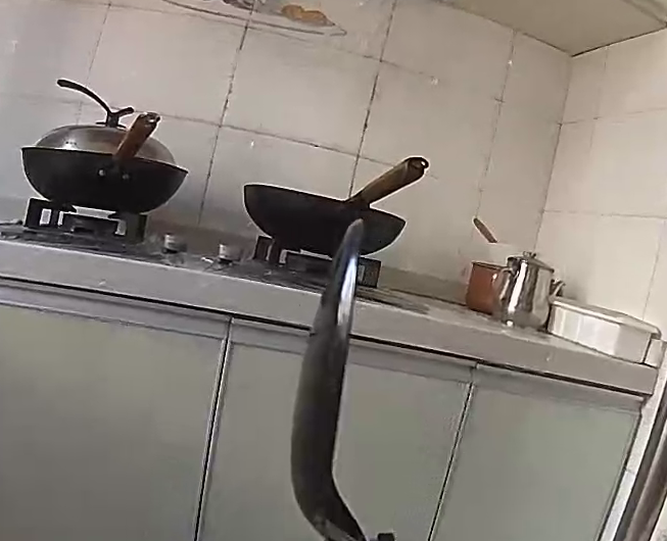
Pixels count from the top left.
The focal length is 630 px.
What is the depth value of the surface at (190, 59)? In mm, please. 1362 millimetres
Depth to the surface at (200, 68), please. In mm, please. 1370 millimetres
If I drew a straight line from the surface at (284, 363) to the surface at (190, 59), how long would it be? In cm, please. 81.5 centimetres
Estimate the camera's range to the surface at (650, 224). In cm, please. 115.7 centimetres
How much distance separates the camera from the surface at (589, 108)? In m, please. 1.449 metres
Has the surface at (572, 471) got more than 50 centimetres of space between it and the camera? yes
